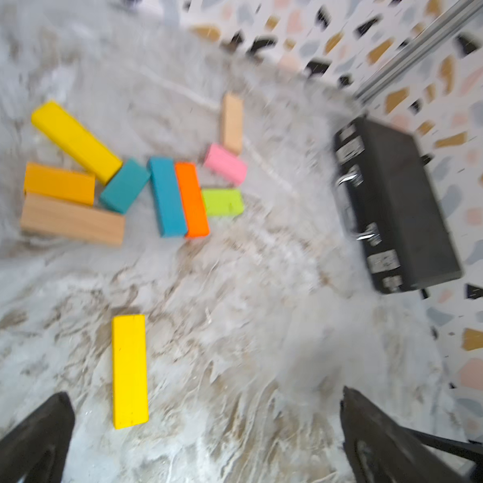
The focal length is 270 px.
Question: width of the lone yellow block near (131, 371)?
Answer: roughly 31 millimeters

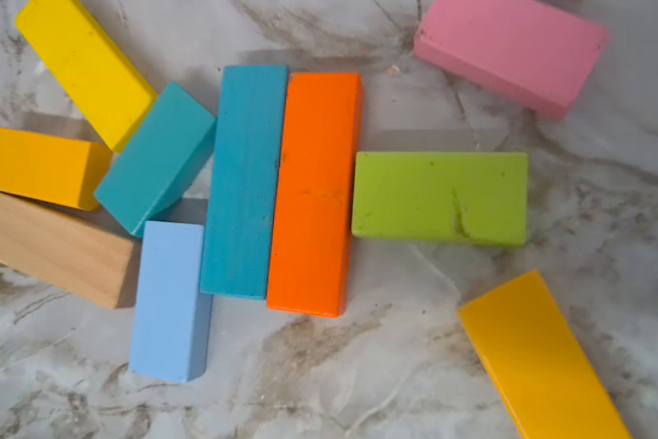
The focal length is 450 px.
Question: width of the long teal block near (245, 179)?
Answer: roughly 28 millimeters

